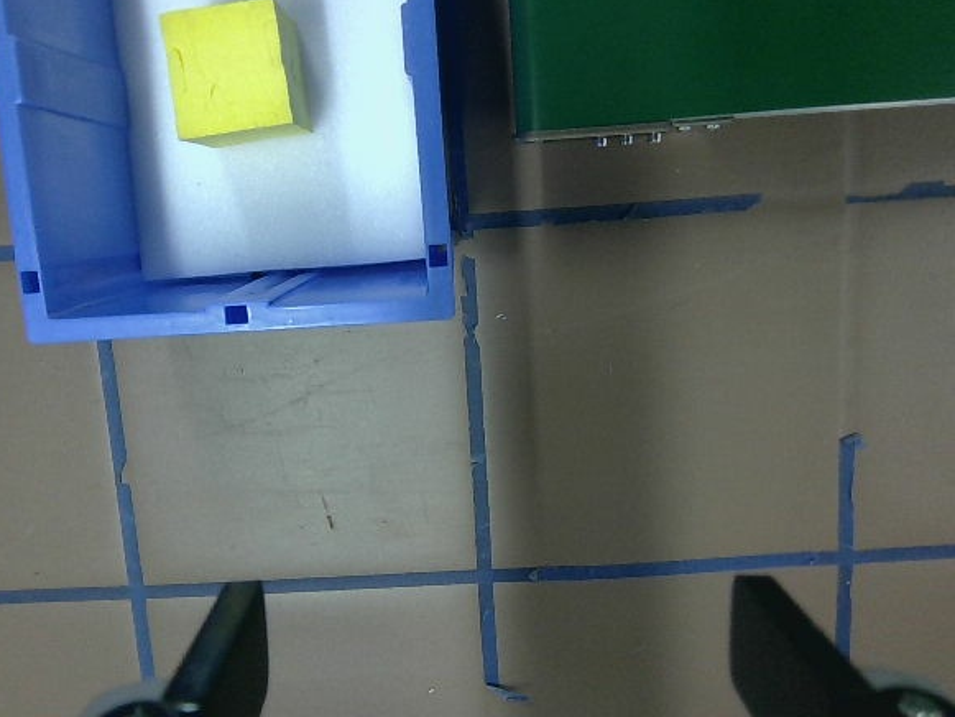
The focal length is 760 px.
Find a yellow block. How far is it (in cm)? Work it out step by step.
Position in the image: (237, 83)
Edges: (225, 5), (245, 136)
Size in pixels = √((245 - 225)² + (136 - 5)²) = 133 px
Actual size ≈ 6.4 cm
Depth = focal length · actual size / size in pixels = 760 · 6.4 / 133 = 36.6 cm
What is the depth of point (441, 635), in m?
0.53
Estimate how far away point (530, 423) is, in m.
0.50
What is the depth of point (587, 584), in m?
0.52
